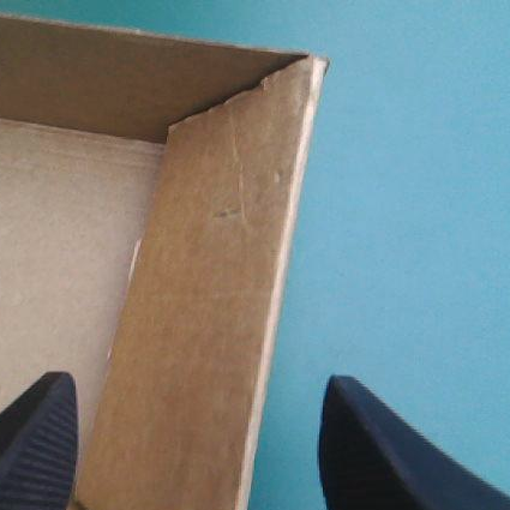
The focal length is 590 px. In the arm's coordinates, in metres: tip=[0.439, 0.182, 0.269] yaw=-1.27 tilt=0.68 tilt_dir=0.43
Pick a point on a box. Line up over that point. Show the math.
Box: at (42, 197)
Spot straight below the gripper: (218, 428)
Error right in the image ≈ -0.101 m
Error up in the image ≈ 0.123 m
Image right, in the arm's axes = (cos(yaw), sin(yaw)) = (cos(-1.27), sin(-1.27)) = (0.296, -0.955)
Image up, in the arm's axes = (-sin(yaw), cos(yaw)) = (0.955, 0.296)
Move = error right × image right + error up × image up = -0.101 × (0.296, -0.955) + 0.123 × (0.955, 0.296) = (0.088, 0.133) m
Goal = tip + move = (0.439, 0.182) + (0.088, 0.133) = (0.527, 0.315) m
Distance to move = √(0.088² + 0.133²) = 0.159 m
Lined up to begin with (within 0.02 m)? 0.159 ≥ 0.02, so no
